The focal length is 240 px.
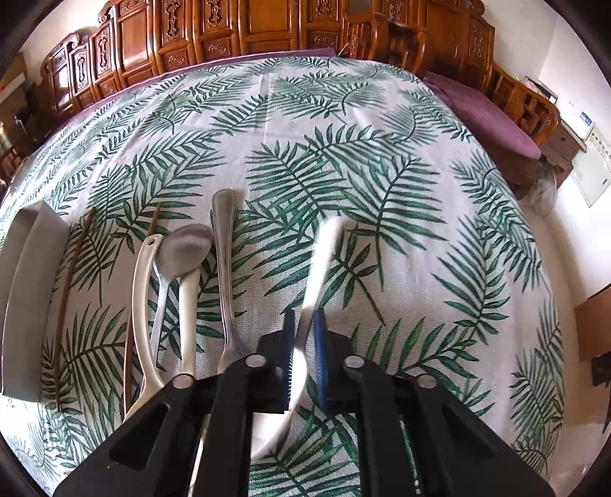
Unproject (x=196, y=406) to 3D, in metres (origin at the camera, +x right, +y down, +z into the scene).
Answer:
(-0.036, 0.050, 0.062)

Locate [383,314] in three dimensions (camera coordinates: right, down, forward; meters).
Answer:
(0.048, 0.034, 0.135)

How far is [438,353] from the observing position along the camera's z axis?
122 mm

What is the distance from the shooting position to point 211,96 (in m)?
0.271

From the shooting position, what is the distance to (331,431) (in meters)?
0.103

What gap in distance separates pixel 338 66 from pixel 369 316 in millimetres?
457

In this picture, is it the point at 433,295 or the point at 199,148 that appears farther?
the point at 199,148

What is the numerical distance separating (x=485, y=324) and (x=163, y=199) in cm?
27.7

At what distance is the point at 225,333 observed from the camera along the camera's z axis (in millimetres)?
127

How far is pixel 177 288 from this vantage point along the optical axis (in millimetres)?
139

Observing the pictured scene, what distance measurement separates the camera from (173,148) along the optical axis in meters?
0.210

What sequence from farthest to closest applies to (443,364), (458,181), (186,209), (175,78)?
(175,78) > (458,181) > (186,209) > (443,364)

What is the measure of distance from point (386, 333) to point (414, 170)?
15.4cm

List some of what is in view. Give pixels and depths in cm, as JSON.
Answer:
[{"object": "fork", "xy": [225, 268], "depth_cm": 14.5}, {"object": "white spoon", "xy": [325, 252], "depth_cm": 15.2}, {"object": "metal spoon", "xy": [187, 249], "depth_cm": 14.7}]

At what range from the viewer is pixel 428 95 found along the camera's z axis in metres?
0.307

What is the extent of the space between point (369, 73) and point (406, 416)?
1.626 ft

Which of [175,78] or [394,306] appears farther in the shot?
[175,78]

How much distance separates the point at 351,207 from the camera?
0.172 meters
